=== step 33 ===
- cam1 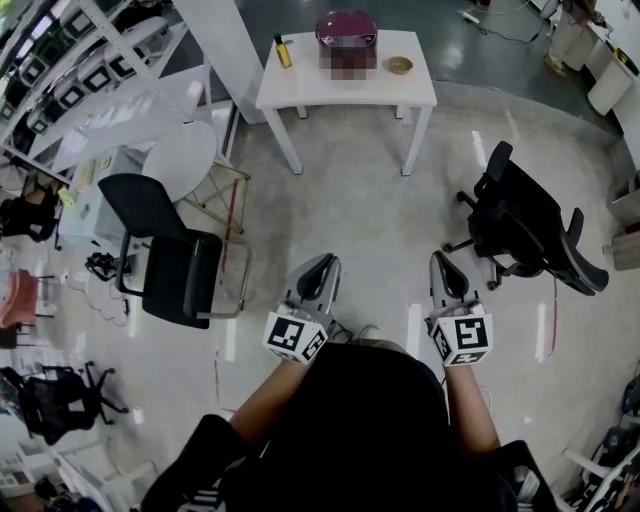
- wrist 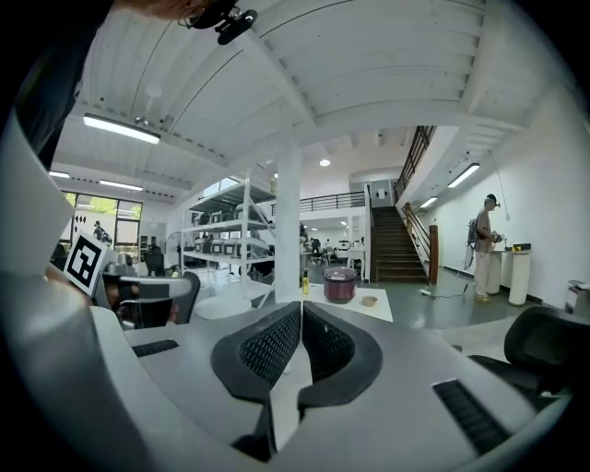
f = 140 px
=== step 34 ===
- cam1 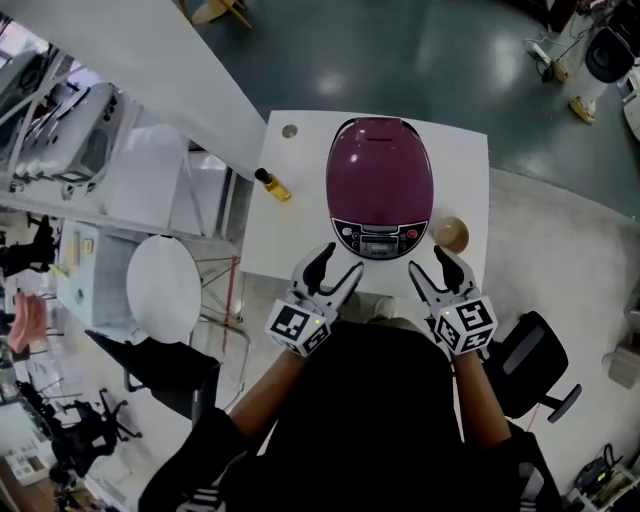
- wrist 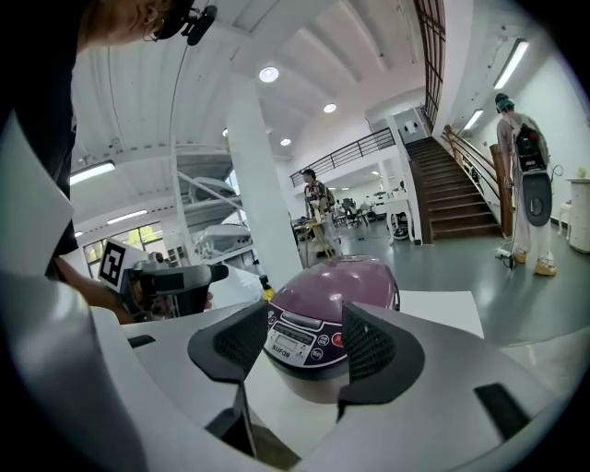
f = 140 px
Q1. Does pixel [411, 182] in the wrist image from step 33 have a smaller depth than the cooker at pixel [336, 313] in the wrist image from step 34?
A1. No.

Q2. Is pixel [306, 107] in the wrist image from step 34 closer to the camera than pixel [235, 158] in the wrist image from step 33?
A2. No.

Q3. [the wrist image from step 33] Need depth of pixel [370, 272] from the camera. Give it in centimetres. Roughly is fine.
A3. 292

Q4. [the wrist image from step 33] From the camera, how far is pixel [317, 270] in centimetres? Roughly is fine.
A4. 469

